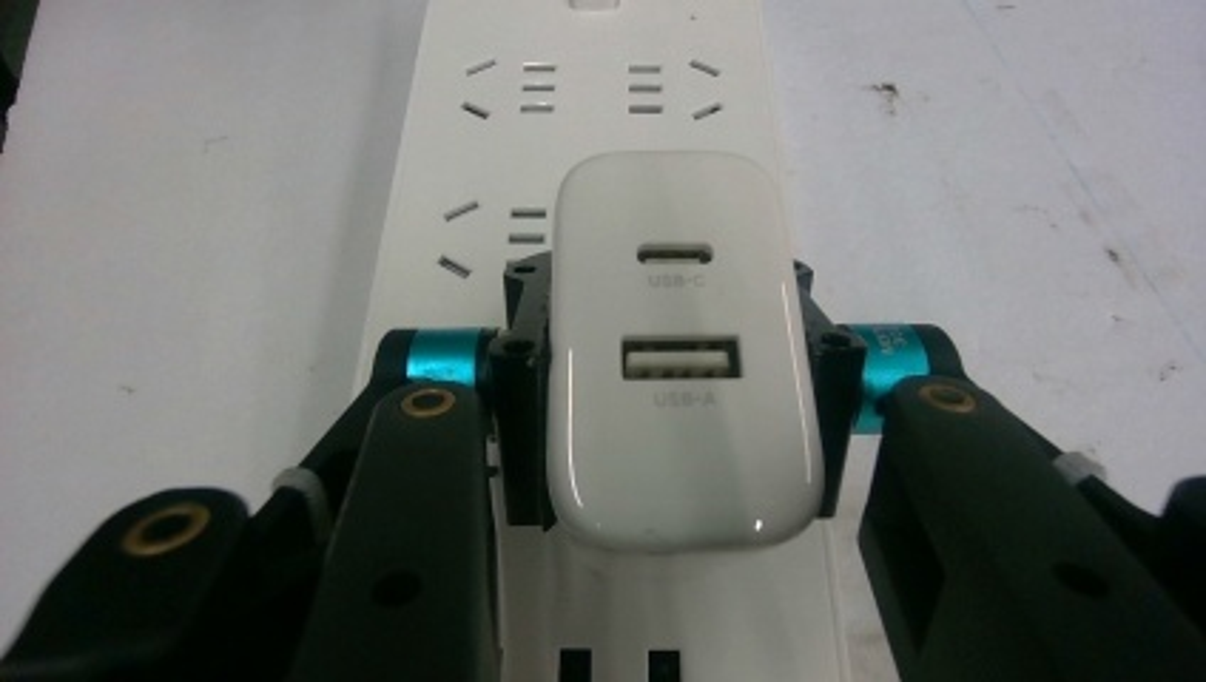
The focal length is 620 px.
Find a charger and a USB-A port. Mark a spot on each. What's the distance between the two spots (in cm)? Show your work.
Charger: pixel (684, 441), depth ≈ 7.8 cm
USB-A port: pixel (658, 356), depth ≈ 8.4 cm
Difference across the image ≈ 1.1 cm
Depth difference = 8.4 - 7.8 = 0.6 cm
Total distance = sqrt(difference across the image^2 + depth difference^2) = sqrt(1.1^2 + 0.6^2) = 1.3 cm
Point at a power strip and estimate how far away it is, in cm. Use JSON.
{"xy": [556, 83], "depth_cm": 14.7}
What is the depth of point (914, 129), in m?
0.18
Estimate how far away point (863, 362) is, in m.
0.08
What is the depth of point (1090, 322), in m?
0.15
